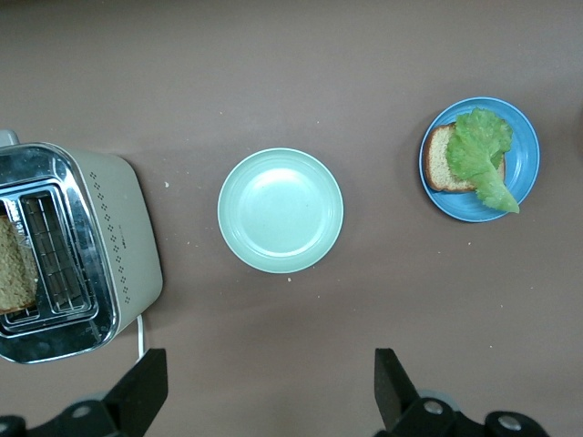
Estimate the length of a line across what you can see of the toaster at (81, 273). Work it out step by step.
Real size ≈ 24.0 cm
Edges: (81, 151), (81, 353)
Size in the image = 353 - 151 = 202 px
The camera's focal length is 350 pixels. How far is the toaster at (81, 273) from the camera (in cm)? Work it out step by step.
Depth = focal length × real size / size in the image = 350 × 24.0 / 202 = 41.6 cm
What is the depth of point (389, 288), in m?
0.60
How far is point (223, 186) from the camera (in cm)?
54.9
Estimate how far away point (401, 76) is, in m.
0.56
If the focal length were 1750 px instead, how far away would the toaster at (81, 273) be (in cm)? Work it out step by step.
Depth = focal length × real size / size in the image = 1750 × 24.0 / 202 = 207.9 cm
